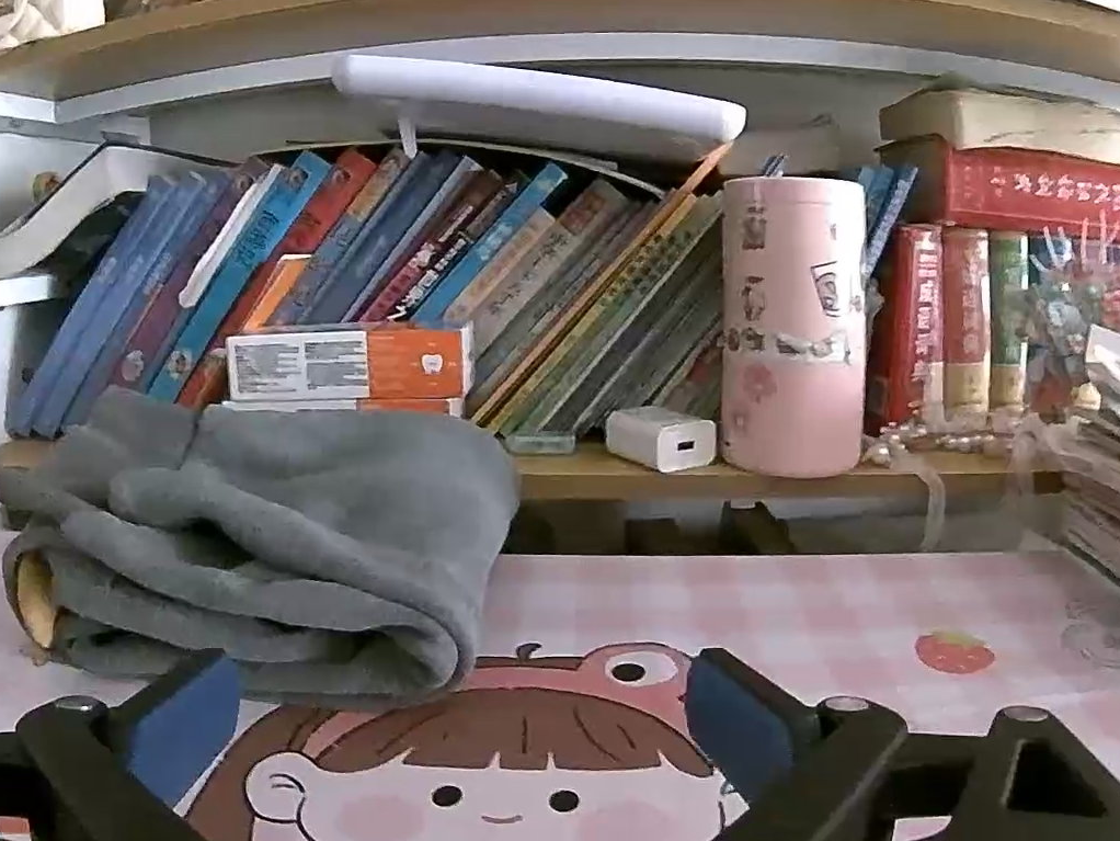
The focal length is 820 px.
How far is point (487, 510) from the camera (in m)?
0.330
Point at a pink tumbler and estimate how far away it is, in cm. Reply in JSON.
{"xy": [792, 328], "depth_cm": 39.2}
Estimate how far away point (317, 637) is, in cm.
28.6
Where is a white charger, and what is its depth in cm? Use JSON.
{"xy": [661, 438], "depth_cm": 42.8}
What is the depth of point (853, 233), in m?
0.383
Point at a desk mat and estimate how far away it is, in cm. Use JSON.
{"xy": [869, 613], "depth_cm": 33.9}
